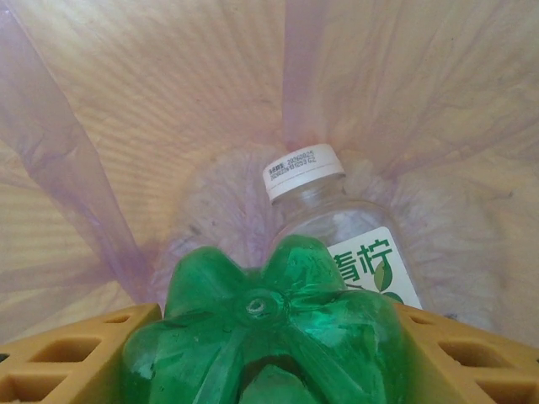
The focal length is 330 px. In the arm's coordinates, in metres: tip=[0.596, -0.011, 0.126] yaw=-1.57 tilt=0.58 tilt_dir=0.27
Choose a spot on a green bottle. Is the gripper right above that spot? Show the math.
Green bottle: at (259, 316)
Where the gripper would land: (269, 319)
Offset right in the image ~ 0.003 m
Offset up in the image ~ 0.008 m
Image right, in the arm's axes = (cos(yaw), sin(yaw)) = (cos(-1.57), sin(-1.57)) = (0.001, -1.000)
Image up, in the arm's axes = (-sin(yaw), cos(yaw)) = (1.000, 0.001)
Move = offset right * image right + offset up * image up = 0.003 * (0.001, -1.000) + 0.008 * (1.000, 0.001) = (0.008, -0.003) m
Target = tip + move = (0.596, -0.011) + (0.008, -0.003) = (0.604, -0.014) m
Length of the move = sqrt(0.008**2 + (-0.003)**2) = 0.009 m
Lined up (within 0.02 m)? 0.009 < 0.02, so yes
